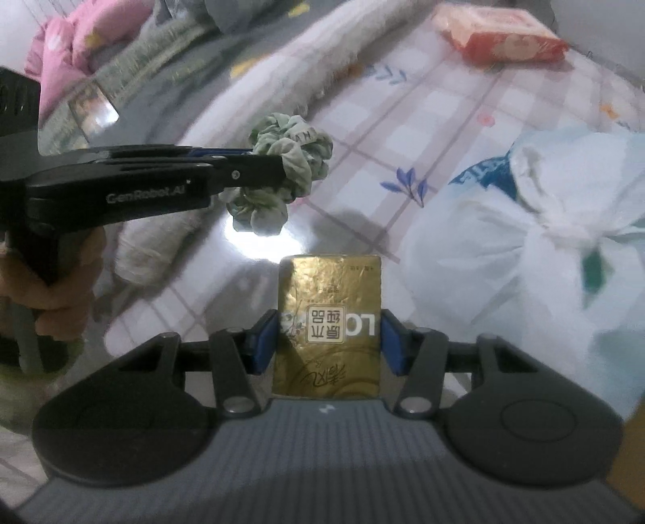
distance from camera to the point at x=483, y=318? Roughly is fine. 15 cm
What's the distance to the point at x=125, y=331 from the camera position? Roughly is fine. 26 cm
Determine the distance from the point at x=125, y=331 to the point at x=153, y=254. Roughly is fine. 9 cm
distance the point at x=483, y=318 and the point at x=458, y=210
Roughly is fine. 7 cm
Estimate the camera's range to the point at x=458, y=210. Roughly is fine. 18 cm
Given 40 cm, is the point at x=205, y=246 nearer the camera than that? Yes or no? yes
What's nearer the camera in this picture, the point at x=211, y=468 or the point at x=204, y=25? the point at x=211, y=468
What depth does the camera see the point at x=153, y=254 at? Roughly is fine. 25 cm
